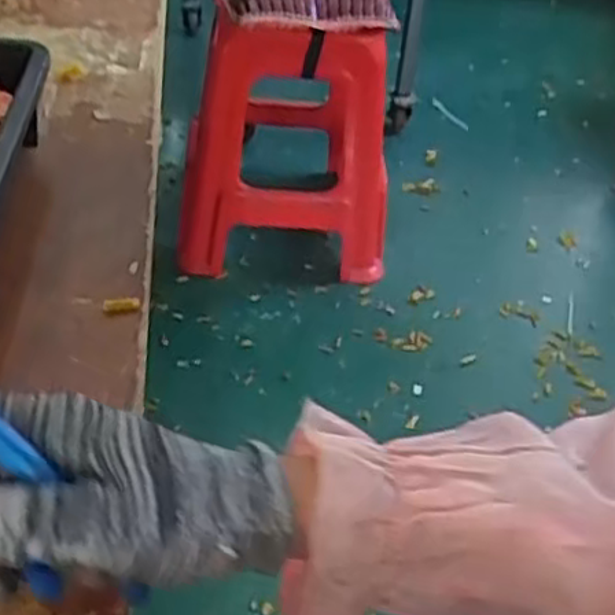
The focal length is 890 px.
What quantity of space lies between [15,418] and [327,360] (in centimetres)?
129.0

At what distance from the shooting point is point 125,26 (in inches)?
30.10

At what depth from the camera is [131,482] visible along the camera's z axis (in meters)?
0.281

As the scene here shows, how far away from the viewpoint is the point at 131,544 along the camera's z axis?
0.906 ft

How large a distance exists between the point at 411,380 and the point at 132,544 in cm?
130.2

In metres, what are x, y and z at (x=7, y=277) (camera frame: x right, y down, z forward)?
(-0.166, -0.016, 0.488)

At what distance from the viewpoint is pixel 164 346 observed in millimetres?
1550

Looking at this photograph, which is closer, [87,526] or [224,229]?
[87,526]

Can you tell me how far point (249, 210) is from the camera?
1659 millimetres

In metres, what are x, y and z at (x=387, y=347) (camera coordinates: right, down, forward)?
(0.145, 0.073, 1.616)

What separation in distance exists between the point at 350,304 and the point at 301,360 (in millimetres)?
199

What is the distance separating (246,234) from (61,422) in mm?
1419

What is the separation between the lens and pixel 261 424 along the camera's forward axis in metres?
1.487

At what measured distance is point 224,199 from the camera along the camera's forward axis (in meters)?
1.640

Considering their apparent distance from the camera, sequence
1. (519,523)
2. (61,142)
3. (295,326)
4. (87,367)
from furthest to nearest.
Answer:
(295,326), (61,142), (87,367), (519,523)

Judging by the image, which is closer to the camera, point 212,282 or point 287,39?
point 287,39

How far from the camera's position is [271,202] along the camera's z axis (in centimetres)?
163.4

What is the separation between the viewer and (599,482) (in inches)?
13.29

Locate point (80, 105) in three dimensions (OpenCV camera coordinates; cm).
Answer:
(-16.7, -14.8, 64.1)

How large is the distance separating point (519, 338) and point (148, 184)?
123.3 cm

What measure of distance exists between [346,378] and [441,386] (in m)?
0.165

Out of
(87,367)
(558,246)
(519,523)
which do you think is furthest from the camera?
(558,246)
